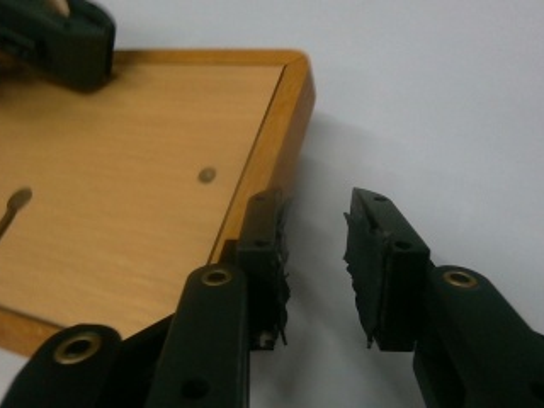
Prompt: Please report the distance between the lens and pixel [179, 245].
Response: about 3.6 in

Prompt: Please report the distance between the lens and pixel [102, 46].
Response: about 5.2 in

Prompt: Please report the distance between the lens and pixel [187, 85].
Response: about 5.0 in

